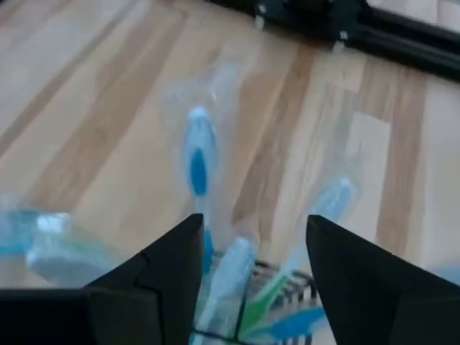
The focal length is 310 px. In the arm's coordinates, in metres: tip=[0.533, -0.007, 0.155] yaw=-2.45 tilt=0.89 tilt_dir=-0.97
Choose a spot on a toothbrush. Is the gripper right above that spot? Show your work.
Toothbrush: at (238, 257)
Where the gripper would land: (237, 261)
Offset right in the picture ≈ 0.001 m
Offset up in the picture ≈ 0.002 m
Picture right, in the arm's axes = (cos(yaw), sin(yaw)) = (cos(-2.45), sin(-2.45)) = (-0.770, -0.638)
Picture up, in the arm's axes = (-sin(yaw), cos(yaw)) = (0.638, -0.770)
Move = offset right × picture right + offset up × picture up = 0.001 × (-0.770, -0.638) + 0.002 × (0.638, -0.770) = (0.001, -0.002) m
Goal = tip + move = (0.533, -0.007) + (0.001, -0.002) = (0.534, -0.009) m
Length of the move = √(0.001² + (-0.002)²) = 0.002 m
Lined up (within 0.02 m)? 0.002 < 0.02, so yes
